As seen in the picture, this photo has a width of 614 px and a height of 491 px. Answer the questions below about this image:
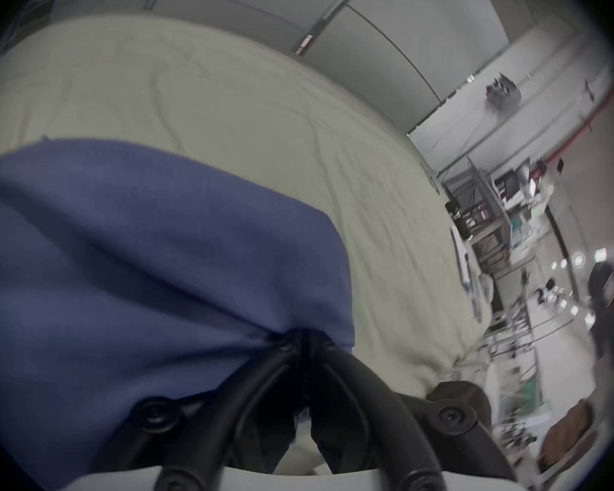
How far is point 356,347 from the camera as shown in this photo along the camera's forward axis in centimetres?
14.4

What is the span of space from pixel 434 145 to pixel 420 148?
0.208m

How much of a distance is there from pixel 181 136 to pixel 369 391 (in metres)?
0.188

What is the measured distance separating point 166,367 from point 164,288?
38mm

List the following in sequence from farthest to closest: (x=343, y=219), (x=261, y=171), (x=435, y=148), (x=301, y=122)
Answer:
(x=435, y=148) > (x=301, y=122) > (x=343, y=219) > (x=261, y=171)

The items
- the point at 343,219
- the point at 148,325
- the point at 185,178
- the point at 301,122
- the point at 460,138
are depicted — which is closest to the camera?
the point at 148,325

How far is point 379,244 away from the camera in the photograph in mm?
221

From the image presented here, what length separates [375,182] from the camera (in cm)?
28.9

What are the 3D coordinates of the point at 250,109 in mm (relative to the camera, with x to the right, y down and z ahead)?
(-60, -147, 185)

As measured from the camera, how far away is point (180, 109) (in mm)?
129

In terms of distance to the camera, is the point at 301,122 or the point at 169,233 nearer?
the point at 169,233

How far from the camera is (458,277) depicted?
15.85 inches

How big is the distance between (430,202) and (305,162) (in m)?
0.472

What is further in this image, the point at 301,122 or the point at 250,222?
the point at 301,122

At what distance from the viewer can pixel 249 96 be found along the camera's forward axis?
0.645 ft

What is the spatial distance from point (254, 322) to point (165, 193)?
0.083 m

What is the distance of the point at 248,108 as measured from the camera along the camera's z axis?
184 millimetres

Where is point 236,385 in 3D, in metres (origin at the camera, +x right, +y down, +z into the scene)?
(-0.027, 0.054, 0.065)

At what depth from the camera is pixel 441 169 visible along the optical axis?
1904 mm

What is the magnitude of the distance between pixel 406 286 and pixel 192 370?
0.742ft

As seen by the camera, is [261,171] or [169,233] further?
[261,171]

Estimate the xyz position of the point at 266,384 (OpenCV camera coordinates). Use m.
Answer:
(-0.016, 0.055, 0.068)

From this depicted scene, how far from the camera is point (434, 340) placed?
0.219 m
